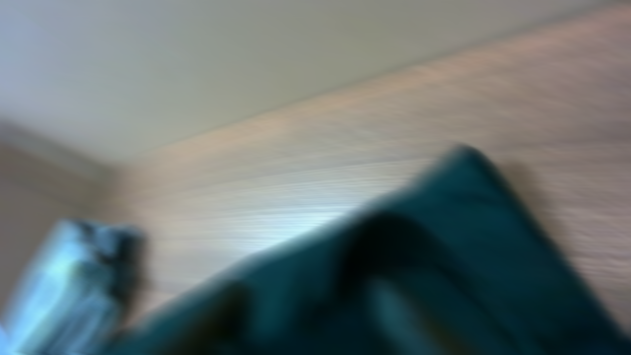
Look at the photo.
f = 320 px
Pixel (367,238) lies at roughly 0.219 m from the camera.
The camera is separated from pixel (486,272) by 0.178 m.
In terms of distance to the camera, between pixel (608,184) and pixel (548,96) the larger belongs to pixel (548,96).
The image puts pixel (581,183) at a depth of 0.175 m.
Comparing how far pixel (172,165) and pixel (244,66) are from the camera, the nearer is pixel (244,66).
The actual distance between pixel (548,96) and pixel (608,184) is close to 0.069 m.
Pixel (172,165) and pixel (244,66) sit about 0.296 m from each other.
